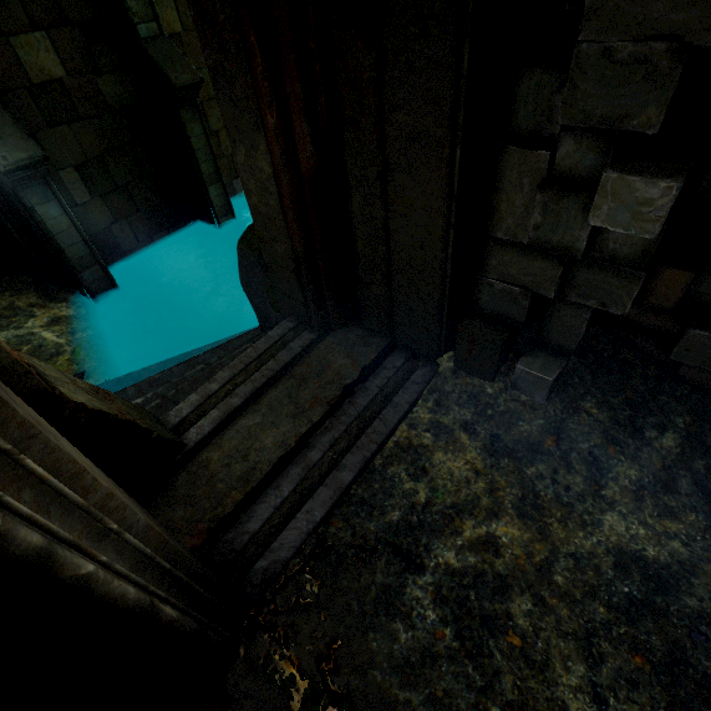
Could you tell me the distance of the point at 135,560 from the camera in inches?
64.4

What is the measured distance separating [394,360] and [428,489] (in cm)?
129

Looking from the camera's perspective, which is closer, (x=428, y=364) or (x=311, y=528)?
(x=311, y=528)

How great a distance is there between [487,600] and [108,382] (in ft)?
21.2

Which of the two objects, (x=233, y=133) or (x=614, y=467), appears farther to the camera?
(x=233, y=133)

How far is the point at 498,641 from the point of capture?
234 cm

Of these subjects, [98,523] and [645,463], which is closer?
[98,523]

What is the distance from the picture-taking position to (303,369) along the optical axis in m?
3.89

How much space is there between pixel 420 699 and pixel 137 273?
32.5 ft

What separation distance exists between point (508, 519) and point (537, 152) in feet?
7.95

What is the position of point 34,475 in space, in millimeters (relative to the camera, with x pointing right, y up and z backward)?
(-920, -341, -1184)

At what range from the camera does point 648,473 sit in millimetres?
2937

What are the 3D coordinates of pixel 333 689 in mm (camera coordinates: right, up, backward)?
(-121, -1847, -2274)

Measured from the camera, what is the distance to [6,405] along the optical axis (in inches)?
43.2

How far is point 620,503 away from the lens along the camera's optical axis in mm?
2827

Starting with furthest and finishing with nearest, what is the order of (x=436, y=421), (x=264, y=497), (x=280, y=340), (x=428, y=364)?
(x=280, y=340)
(x=428, y=364)
(x=436, y=421)
(x=264, y=497)

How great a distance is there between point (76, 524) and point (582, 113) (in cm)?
285

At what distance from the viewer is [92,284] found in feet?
26.9

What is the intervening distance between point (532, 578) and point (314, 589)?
1.39 meters

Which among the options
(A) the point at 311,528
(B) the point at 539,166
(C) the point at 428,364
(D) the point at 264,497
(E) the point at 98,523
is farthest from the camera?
(C) the point at 428,364

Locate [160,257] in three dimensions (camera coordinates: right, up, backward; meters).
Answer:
(-4.78, 2.42, -9.84)

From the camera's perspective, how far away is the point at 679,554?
2.58 meters

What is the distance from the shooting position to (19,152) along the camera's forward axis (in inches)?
248
